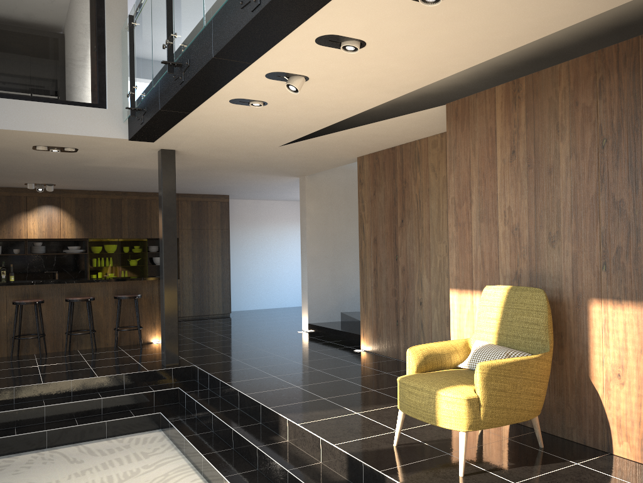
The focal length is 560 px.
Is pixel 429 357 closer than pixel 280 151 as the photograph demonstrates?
Yes

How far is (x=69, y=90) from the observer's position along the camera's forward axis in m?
25.2

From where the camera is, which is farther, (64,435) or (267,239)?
(267,239)

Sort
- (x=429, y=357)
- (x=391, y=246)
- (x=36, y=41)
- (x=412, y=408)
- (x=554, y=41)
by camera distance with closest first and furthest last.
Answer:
(x=412, y=408) < (x=429, y=357) < (x=554, y=41) < (x=391, y=246) < (x=36, y=41)

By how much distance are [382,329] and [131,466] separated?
11.5 feet

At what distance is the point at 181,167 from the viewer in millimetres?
8418

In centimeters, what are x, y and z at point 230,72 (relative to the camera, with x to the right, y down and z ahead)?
(-65, -127, 399)

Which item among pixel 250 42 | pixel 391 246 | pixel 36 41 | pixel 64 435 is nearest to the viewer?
pixel 250 42

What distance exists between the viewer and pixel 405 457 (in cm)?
370

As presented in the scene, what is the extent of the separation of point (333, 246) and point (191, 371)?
3.76m

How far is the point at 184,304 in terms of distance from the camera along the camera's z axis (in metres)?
11.9

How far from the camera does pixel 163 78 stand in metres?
4.86

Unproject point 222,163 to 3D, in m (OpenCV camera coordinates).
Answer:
(-1.44, -1.25, 8.08)

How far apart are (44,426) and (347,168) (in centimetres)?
620

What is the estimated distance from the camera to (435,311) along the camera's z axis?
6414 millimetres

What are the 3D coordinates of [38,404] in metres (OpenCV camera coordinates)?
(-3.01, 1.65, 5.93)

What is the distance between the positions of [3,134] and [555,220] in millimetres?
5539

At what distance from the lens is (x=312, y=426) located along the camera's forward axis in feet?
14.5

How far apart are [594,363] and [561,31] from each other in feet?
8.09

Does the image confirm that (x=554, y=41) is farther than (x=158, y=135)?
No

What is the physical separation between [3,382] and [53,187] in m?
4.84

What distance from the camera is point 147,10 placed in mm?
5095

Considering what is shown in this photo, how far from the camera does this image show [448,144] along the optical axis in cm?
501
